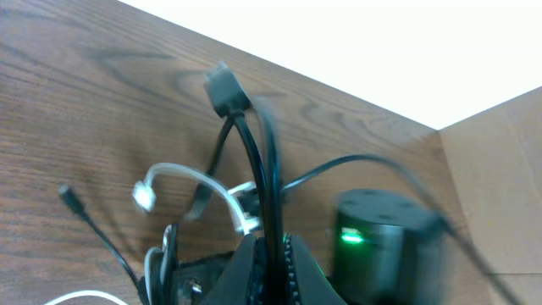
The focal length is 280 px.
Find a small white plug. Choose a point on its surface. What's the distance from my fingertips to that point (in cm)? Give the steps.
Where the fingertips would meet: pixel (270, 250), depth ≈ 9.5 cm
Small white plug: pixel (144, 195), depth ≈ 31.2 cm
Forward = object depth - fingertip depth = 31.2 - 9.5 = 21.7 cm
Right of the fingertips ≈ -14.5 cm
Down from the fingertips ≈ 1.5 cm
Total distance = √(forward² + right² + down²) = √(21.7² + (-14.5)² + 1.5²) = 26.1 cm
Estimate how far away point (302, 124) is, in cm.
51.0
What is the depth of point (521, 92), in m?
0.694
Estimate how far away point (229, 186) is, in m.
0.378
